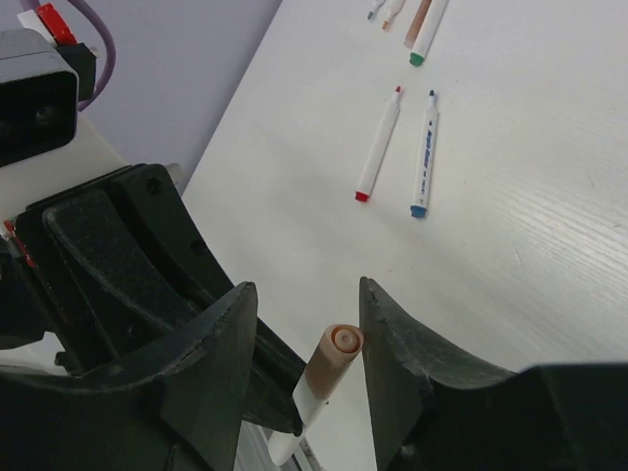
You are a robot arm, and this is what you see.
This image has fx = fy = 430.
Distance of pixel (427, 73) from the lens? Approximately 14.7 inches.
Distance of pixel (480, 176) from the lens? Approximately 12.0 inches.
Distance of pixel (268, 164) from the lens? Approximately 21.0 inches.
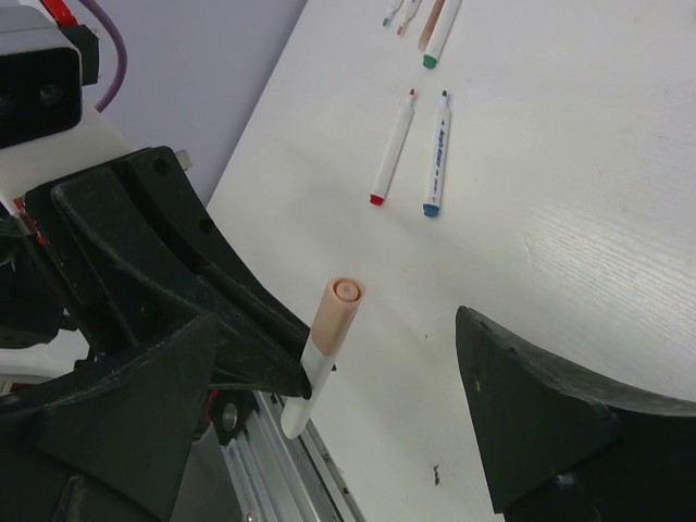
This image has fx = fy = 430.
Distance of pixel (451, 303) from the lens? Approximately 11.9 inches.
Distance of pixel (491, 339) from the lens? Approximately 4.4 inches.
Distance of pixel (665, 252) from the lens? Approximately 8.5 inches.
